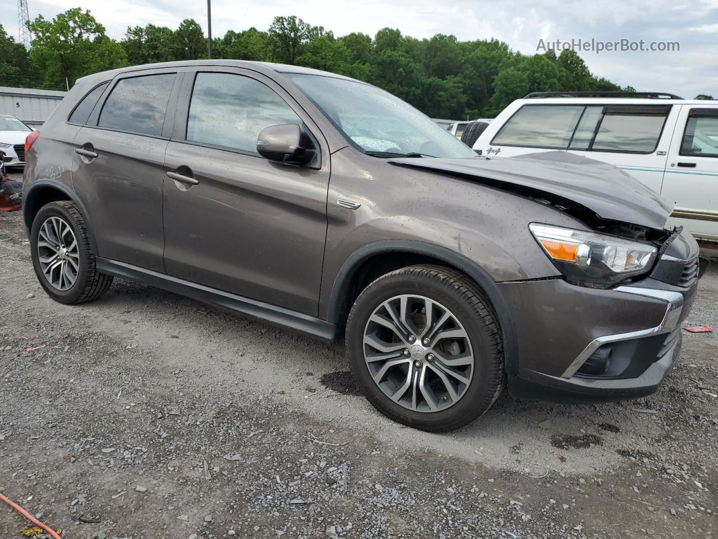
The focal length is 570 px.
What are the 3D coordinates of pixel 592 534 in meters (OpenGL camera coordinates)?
(0.87, -0.99, -2.11)

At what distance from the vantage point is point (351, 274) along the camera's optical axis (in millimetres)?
2826

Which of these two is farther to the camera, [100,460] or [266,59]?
[266,59]

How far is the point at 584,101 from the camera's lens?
6.57 m

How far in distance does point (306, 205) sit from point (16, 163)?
1286 cm

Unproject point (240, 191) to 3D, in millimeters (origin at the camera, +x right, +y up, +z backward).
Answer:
(-647, 426, -3107)

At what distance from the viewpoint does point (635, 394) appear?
7.98ft

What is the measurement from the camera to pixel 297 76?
3.29 m

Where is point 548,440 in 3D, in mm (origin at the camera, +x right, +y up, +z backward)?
(924, -834, -2766)

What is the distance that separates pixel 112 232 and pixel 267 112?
1.44 m

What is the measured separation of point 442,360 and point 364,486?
2.17 ft

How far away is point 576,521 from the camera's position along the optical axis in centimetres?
217

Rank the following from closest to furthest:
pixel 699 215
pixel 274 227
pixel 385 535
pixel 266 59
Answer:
1. pixel 385 535
2. pixel 274 227
3. pixel 699 215
4. pixel 266 59

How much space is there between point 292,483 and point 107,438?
0.92 metres

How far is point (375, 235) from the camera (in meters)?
2.70

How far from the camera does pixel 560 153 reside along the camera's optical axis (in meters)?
3.69

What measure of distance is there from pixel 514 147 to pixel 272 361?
14.8ft

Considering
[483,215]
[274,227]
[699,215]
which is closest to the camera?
[483,215]

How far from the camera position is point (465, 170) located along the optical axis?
269 cm

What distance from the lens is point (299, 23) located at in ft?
227

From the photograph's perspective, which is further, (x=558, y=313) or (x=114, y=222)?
(x=114, y=222)

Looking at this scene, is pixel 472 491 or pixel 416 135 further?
pixel 416 135

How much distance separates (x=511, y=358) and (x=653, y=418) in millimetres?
1117
